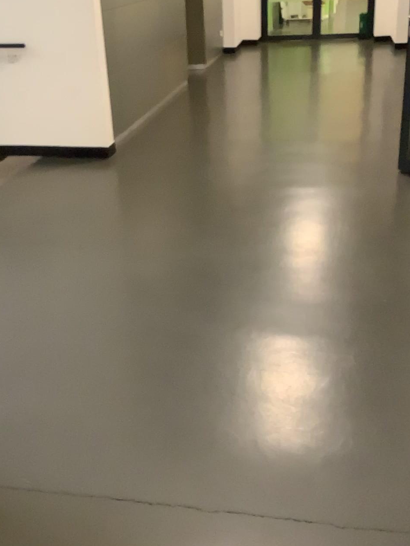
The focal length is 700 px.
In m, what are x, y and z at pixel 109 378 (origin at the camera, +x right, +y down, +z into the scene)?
(-0.36, 0.40, 2.68)

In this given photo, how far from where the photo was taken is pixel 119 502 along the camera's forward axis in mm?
2077

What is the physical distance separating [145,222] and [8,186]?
4.26 feet

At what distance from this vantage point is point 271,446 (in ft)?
7.45

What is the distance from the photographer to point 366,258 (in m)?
3.60

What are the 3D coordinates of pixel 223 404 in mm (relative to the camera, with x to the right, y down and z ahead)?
(64, 464, 2495)

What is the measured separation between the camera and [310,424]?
237 centimetres

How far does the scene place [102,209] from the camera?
14.6 ft

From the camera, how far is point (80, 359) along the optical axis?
9.23 feet

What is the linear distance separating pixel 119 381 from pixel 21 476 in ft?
1.85

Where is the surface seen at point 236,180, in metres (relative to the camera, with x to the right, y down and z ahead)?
(0.22, -0.66, 4.89)

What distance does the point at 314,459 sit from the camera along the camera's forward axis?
2.20 meters

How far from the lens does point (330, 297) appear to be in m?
3.22

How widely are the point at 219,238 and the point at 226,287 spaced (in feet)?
2.04

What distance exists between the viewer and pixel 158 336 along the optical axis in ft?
9.70
